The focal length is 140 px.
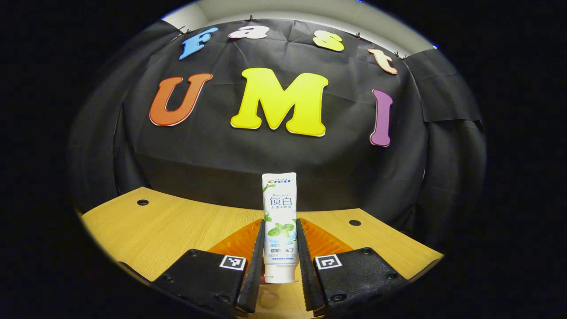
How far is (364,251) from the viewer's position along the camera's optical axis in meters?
0.062

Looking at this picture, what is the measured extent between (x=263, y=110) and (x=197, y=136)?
0.842ft

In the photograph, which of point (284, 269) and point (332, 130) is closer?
point (284, 269)

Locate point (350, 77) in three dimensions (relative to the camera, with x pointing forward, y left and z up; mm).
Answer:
(482, -320, 456)

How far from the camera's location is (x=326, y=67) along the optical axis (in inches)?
18.46

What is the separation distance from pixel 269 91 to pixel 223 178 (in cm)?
38.8

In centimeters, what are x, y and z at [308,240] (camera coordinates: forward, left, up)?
(9.7, -2.2, -7.0)

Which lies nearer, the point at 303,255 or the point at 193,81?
the point at 303,255

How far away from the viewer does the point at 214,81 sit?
1.401ft

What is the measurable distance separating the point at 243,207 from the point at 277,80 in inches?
21.94

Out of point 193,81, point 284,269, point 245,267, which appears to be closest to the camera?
point 245,267

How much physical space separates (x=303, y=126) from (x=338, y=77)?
0.331 metres

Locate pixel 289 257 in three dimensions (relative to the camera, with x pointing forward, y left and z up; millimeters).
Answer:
(97, -7, -91)

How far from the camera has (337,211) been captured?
1.734 ft

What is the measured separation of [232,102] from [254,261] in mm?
520

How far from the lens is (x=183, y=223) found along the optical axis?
11.56 inches

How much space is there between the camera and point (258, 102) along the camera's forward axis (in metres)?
0.456

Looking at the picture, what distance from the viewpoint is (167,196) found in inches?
16.43

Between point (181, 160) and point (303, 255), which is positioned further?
point (181, 160)

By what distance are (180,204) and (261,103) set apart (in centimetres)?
50.3

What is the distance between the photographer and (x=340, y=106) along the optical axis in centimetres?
48.3

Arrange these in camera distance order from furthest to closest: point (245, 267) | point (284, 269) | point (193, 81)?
point (193, 81)
point (284, 269)
point (245, 267)

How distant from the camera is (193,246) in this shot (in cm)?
22.2
